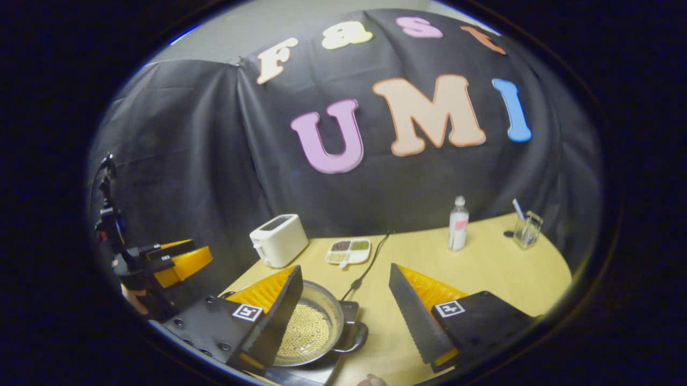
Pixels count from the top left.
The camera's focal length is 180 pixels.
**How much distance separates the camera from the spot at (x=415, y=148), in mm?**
548 mm.

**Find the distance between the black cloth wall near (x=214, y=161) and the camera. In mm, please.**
603 mm.

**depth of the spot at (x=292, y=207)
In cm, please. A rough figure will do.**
79 cm.

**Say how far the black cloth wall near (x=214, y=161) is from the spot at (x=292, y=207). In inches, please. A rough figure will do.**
18 in.

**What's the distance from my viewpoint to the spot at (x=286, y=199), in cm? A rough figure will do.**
78 cm.

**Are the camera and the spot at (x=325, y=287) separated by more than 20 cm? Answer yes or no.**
Yes.

